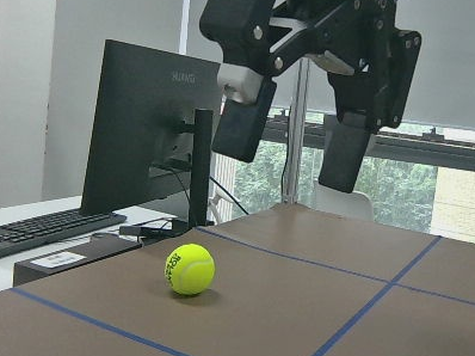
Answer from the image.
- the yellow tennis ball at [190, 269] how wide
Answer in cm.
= 6.8
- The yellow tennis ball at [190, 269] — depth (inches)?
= 29.4
